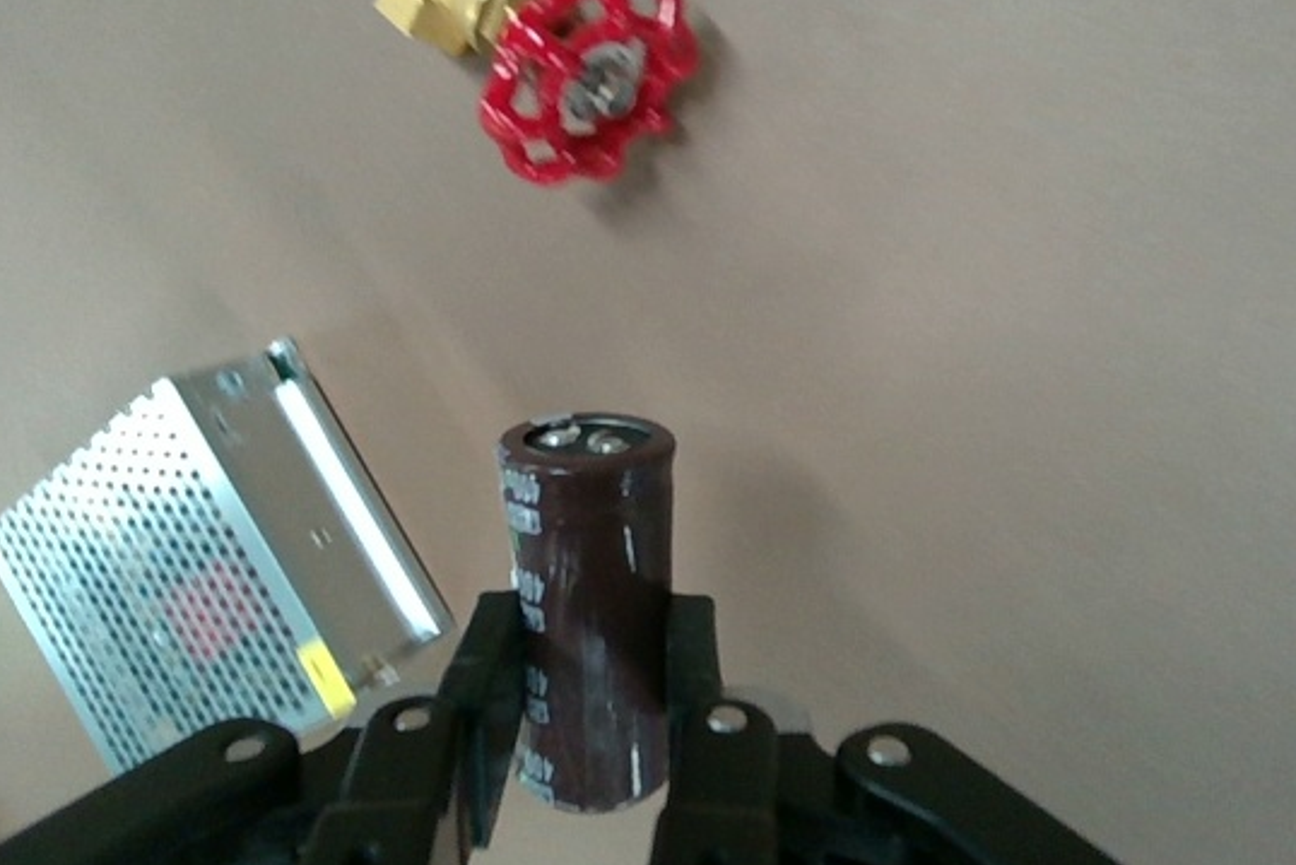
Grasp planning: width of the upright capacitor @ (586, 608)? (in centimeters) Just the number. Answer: 2.5
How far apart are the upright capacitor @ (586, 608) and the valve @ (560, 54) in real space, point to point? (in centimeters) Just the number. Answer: 10.1
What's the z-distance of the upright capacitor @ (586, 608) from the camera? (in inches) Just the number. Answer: 5.9
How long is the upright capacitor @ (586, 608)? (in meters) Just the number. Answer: 0.066
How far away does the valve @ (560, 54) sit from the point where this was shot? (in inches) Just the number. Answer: 7.0
